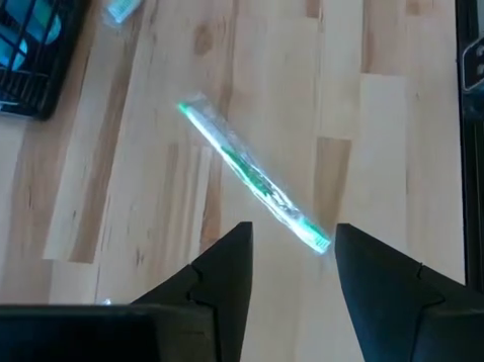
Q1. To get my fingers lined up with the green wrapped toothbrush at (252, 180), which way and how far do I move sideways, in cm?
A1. 1.9 left

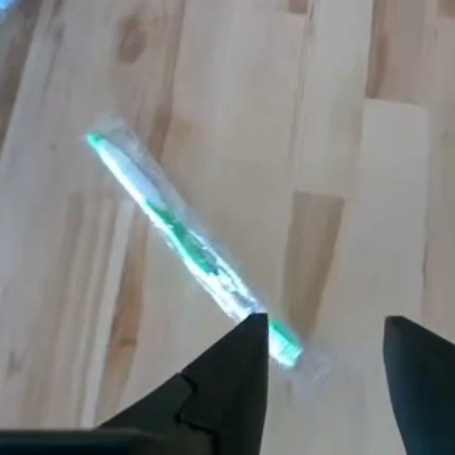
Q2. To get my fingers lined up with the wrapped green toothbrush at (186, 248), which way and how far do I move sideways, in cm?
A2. 6.5 left

